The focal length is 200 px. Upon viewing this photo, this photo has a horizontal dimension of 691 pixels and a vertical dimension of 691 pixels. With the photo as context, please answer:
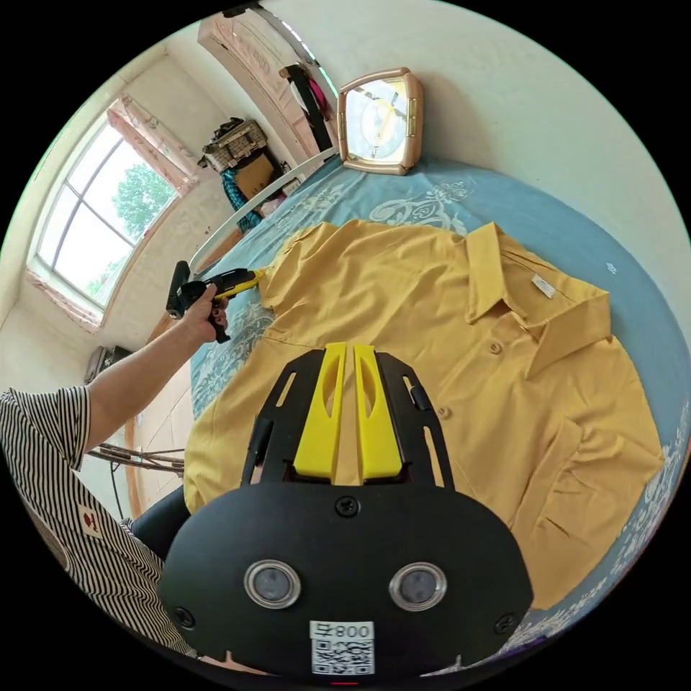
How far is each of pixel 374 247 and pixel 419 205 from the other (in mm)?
172

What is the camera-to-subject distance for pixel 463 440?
0.584 ft

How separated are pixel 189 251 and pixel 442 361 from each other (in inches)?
124.70

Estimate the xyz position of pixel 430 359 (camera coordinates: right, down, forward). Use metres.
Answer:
(0.100, 0.008, 0.234)

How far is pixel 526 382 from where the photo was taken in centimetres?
17.0

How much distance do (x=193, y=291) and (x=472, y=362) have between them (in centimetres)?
46.0

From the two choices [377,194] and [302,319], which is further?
[377,194]

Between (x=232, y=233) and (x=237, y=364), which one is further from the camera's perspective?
(x=232, y=233)

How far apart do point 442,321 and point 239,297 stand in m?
0.49

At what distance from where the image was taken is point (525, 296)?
0.20 m

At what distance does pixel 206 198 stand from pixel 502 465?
3137 millimetres

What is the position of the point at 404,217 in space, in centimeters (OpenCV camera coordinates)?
(11.9, -28.3, 36.1)

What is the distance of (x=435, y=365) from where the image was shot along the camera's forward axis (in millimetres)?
229

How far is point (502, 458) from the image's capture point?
6.07 inches

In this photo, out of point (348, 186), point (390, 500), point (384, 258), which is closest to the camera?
point (390, 500)

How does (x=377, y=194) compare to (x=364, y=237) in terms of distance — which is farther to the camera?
(x=377, y=194)

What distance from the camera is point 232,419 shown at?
30.9cm

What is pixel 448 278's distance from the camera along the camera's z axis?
261 mm

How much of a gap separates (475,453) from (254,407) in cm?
31.4

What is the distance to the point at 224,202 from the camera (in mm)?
1841

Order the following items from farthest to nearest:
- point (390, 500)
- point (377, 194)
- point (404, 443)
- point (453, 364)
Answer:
point (377, 194)
point (453, 364)
point (404, 443)
point (390, 500)

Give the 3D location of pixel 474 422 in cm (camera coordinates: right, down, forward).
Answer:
(13.3, 7.4, 18.1)

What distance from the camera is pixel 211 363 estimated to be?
1.362ft
